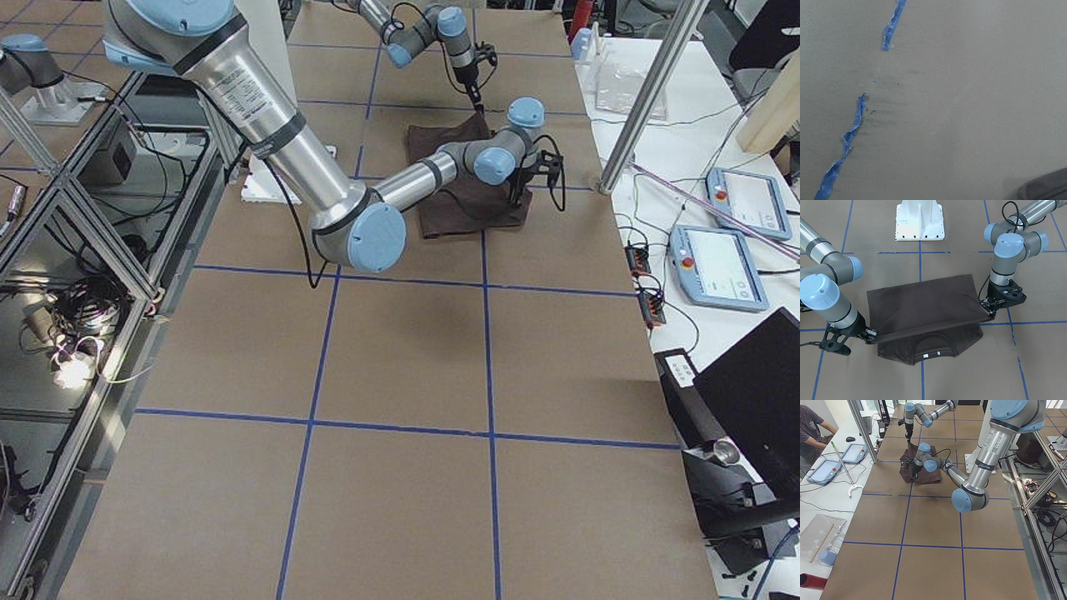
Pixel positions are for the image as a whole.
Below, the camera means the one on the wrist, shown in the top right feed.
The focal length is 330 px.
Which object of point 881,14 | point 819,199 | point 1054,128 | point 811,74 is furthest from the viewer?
point 881,14

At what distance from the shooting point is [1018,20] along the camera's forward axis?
0.312 metres

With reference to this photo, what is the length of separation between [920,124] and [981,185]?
69mm

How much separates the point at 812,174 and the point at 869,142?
49mm

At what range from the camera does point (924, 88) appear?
0.283m

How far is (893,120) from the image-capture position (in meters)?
0.271

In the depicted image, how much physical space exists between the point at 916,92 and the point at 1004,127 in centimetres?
8.0

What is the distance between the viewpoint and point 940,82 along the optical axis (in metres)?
0.285

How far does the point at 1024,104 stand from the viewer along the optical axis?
0.907ft

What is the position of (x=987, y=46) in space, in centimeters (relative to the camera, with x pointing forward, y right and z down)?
(30.1, 4.9, -5.0)

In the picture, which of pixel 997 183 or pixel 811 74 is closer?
pixel 997 183

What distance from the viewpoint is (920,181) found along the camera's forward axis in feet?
0.820

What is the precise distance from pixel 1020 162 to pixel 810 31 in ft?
0.723

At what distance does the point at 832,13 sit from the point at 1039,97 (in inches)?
8.10

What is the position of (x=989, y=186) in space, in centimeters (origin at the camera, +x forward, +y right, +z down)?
(24.8, 4.4, 6.7)

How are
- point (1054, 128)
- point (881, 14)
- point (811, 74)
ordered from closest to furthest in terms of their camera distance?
point (1054, 128) → point (811, 74) → point (881, 14)

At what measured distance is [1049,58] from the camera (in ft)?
0.969

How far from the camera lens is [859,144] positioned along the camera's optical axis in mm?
263

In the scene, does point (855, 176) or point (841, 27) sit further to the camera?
point (841, 27)

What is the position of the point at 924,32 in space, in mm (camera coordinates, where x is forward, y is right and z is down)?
(307, -9, -62)

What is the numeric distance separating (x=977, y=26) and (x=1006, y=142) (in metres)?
0.116

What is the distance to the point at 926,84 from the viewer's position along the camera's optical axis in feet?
0.934
